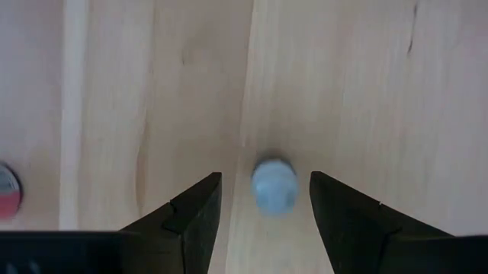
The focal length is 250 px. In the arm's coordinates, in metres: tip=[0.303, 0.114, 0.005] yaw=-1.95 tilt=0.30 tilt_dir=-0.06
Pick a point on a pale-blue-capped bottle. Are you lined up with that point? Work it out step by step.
Pale-blue-capped bottle: at (273, 185)
Going straight down, the gripper lands at: (268, 182)
Gap right in the image ≈ 0.002 m
Gap up in the image ≈ 0.003 m
Image right, in the arm's axes = (cos(yaw), sin(yaw)) = (cos(-1.95), sin(-1.95)) = (-0.370, -0.929)
Image up, in the arm's axes = (-sin(yaw), cos(yaw)) = (0.929, -0.370)
Move = gap right × image right + gap up × image up = 0.002 × (-0.370, -0.929) + 0.003 × (0.929, -0.370) = (0.002, -0.003) m
New position = tip + move = (0.303, 0.114) + (0.002, -0.003) = (0.305, 0.111) m
Distance to move = √(0.002² + (-0.003)²) = 0.004 m
Lined up (within 0.02 m)? 0.004 < 0.02, so yes
